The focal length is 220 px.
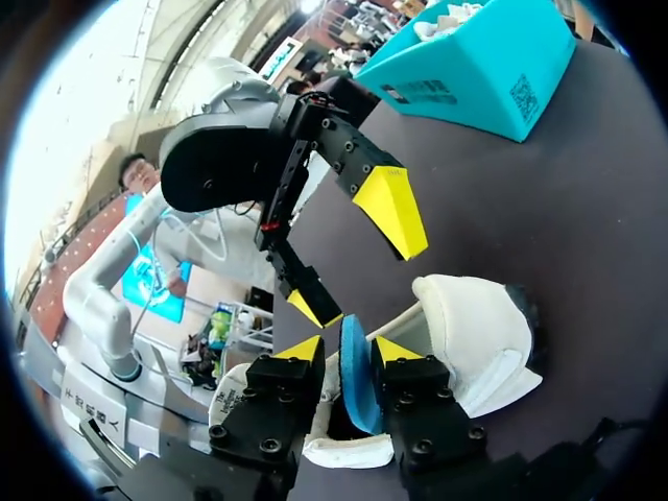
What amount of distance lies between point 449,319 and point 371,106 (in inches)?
68.64

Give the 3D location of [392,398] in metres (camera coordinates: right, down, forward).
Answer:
(0.016, 0.050, 0.065)

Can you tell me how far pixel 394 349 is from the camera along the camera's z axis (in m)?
0.096

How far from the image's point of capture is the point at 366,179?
0.086 meters

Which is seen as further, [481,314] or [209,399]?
[209,399]

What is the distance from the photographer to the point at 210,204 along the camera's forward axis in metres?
0.130

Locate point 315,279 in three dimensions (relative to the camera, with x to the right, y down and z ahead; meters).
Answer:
(-0.025, 0.017, 0.165)

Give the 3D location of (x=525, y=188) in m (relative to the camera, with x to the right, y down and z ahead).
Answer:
(0.172, -0.066, 0.154)

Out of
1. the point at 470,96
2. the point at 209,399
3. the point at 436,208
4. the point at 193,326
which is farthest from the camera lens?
the point at 193,326

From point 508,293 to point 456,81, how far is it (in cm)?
22.1

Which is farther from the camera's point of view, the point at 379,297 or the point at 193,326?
the point at 193,326

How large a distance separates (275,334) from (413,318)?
20.53 inches

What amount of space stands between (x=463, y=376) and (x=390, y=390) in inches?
1.25

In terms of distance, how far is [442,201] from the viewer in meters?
0.247

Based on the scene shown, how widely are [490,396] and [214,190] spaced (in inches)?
8.20

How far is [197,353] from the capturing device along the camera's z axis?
66.06 inches

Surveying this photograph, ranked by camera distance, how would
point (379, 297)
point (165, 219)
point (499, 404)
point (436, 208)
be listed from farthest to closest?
point (165, 219), point (379, 297), point (436, 208), point (499, 404)

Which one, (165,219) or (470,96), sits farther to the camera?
(165,219)

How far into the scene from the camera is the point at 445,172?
25.8 centimetres

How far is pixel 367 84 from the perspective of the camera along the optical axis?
1.158 feet

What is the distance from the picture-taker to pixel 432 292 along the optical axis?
0.263 ft

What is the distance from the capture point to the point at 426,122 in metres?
0.333
